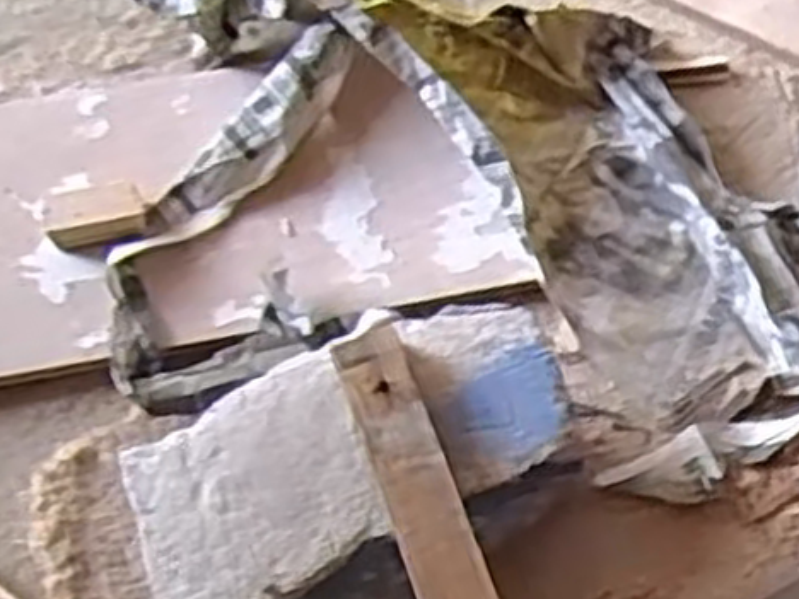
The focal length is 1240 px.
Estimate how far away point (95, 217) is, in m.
0.65
